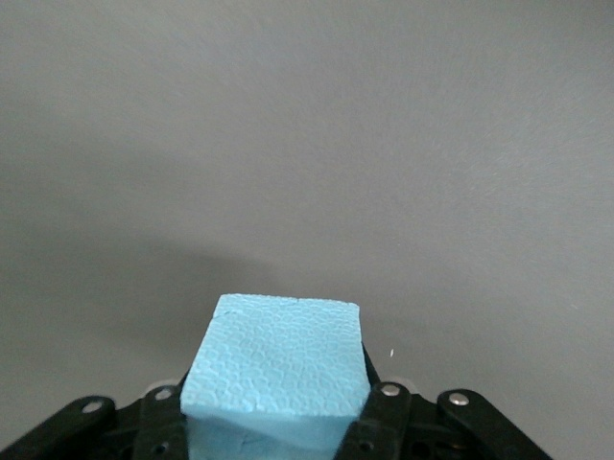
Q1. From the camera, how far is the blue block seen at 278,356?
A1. 12.3 centimetres

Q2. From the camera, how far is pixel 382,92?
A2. 23.8 centimetres

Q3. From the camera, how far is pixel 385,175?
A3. 24.8 centimetres

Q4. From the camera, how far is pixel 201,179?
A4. 24.6 centimetres

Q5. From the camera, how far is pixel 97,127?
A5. 23.8 centimetres

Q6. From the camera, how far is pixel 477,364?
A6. 27.8 centimetres

